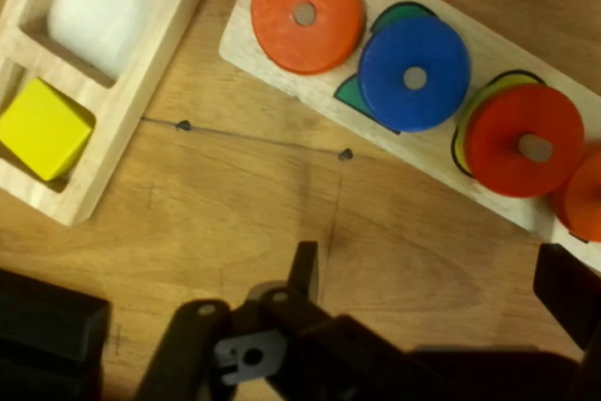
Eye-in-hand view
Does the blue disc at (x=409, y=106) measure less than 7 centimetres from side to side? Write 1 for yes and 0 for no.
1
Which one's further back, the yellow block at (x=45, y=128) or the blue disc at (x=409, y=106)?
yellow block
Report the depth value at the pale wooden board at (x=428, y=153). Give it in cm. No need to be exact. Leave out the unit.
16
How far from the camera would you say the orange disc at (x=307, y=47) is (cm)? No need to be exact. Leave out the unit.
14
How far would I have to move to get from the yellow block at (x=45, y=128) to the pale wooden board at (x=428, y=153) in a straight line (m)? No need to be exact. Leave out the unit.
0.15
